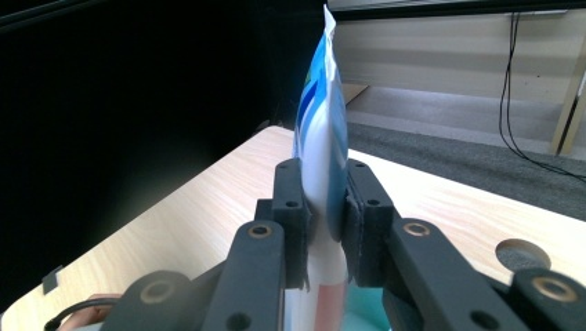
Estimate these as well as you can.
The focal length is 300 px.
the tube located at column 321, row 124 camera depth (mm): 81
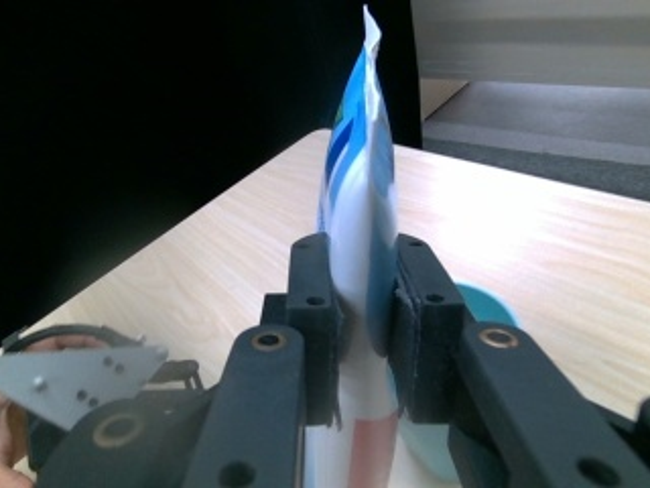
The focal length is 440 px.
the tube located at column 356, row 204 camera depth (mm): 82
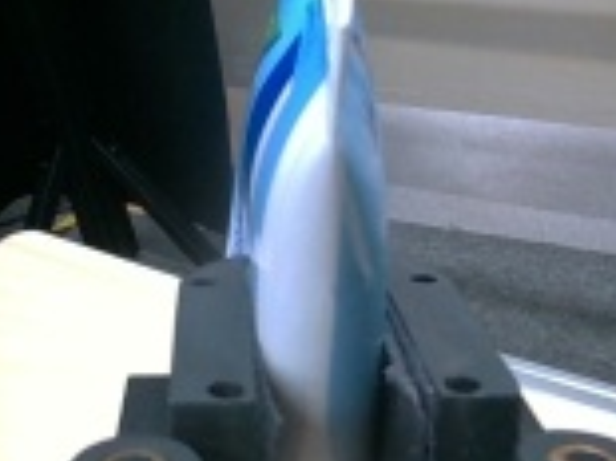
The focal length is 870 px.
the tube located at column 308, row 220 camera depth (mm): 83
